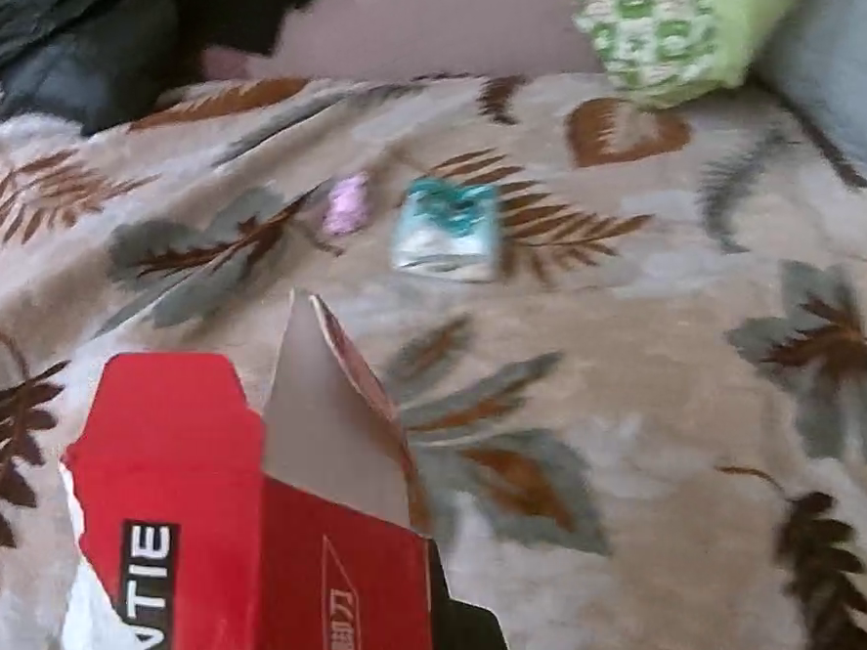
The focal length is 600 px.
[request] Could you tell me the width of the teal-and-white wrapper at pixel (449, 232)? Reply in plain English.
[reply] 5.8 centimeters wide.
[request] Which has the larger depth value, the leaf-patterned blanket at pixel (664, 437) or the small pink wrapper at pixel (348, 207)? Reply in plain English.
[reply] The small pink wrapper sits farther back.
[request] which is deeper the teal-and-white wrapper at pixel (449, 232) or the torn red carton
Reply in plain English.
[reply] The teal-and-white wrapper is more distant.
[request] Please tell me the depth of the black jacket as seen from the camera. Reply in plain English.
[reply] It's 37.3 centimeters away.
